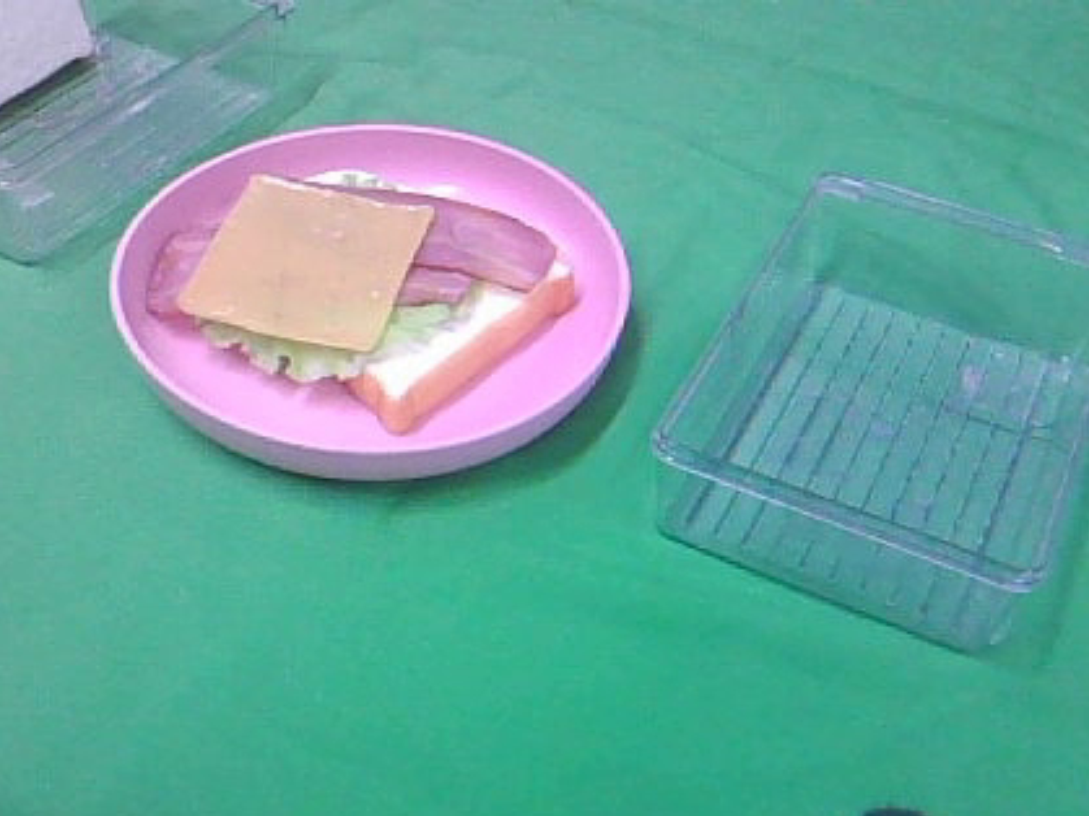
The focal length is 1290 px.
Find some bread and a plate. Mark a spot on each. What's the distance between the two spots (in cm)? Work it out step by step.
Bread: pixel (401, 388), depth ~ 48.0 cm
Plate: pixel (315, 430), depth ~ 48.6 cm
Gap across the image ~ 3.6 cm
Depth gap = 48.6 - 48.0 = 0.6 cm
Straight-line distance = sqrt(gap across the image**2 + depth gap**2) = sqrt(3.6**2 + 0.6**2) = 3.6 cm
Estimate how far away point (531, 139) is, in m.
0.630
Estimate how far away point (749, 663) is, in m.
0.432
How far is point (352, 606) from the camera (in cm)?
44.2
